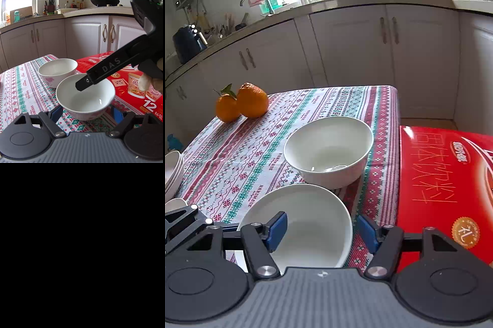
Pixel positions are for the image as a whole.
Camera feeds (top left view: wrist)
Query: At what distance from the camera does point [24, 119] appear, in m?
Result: 0.080m
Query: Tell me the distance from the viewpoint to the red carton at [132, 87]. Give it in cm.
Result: 26.8cm
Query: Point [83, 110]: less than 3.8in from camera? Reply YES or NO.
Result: NO
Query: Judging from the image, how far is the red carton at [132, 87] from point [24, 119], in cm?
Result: 29.3cm
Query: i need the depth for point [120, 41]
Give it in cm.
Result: 58.2cm
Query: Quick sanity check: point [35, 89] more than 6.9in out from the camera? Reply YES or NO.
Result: YES
